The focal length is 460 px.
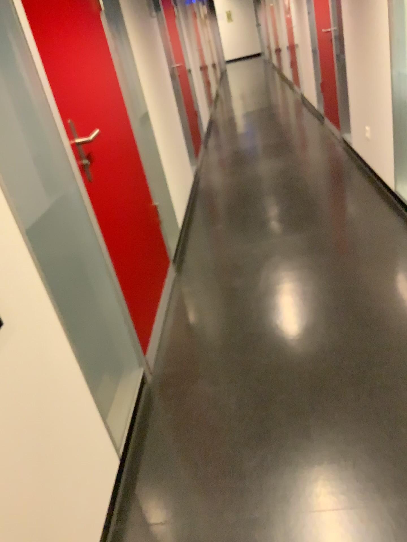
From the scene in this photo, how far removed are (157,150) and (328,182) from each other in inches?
61.3

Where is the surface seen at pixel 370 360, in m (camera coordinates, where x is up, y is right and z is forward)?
(-0.39, 0.69, 1.86)

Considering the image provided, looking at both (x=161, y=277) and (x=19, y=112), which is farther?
(x=161, y=277)

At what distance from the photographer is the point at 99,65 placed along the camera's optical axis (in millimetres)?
2098

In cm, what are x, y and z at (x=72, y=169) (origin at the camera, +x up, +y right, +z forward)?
(33, -46, 160)

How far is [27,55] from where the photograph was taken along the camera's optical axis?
1.44m

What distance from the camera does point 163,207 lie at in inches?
119

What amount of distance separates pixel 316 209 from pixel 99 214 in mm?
1963

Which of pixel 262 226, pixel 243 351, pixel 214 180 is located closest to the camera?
pixel 243 351

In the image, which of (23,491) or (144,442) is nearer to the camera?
(23,491)

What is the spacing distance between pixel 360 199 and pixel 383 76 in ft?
2.84

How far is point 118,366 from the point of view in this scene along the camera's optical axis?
190 centimetres

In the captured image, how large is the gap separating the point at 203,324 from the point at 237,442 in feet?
2.67

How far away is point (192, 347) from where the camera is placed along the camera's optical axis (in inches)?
87.4

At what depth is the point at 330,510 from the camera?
1.35m

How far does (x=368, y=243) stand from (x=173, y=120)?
223 cm

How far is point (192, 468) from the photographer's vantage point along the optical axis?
1.59 metres

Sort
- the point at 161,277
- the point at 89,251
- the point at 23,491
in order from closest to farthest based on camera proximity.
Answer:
the point at 23,491 → the point at 89,251 → the point at 161,277

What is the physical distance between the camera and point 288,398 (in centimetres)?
178

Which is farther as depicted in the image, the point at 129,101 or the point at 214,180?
the point at 214,180

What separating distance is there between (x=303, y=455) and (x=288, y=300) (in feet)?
3.19

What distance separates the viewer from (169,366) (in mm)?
2127

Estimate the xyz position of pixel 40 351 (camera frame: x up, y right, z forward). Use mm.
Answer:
(-224, -421, 1187)
